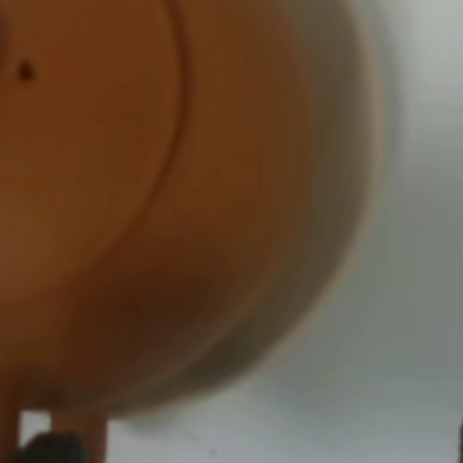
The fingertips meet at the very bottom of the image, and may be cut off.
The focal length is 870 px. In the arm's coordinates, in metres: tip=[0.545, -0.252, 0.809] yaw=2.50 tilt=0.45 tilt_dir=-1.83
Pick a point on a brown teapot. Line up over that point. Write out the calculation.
Brown teapot: pixel (40, 101)
Going straight down, the gripper lands at: (284, 401)
Offset right in the picture ≈ -0.023 m
Offset up in the picture ≈ 0.046 m
Picture right, in the arm's axes = (cos(yaw), sin(yaw)) = (cos(2.50), sin(2.50)) = (-0.801, 0.598)
Picture up, in the arm's axes = (-sin(yaw), cos(yaw)) = (-0.598, -0.801)
Move = offset right × picture right + offset up × picture up = -0.023 × (-0.801, 0.598) + 0.046 × (-0.598, -0.801) = (-0.009, -0.051) m
New position = tip + move = (0.545, -0.252) + (-0.009, -0.051) = (0.536, -0.303) m
Distance to move = √((-0.009)² + (-0.051)²) = 0.052 m
Lined up before the move (within 0.02 m)? 0.052 ≥ 0.02, so no
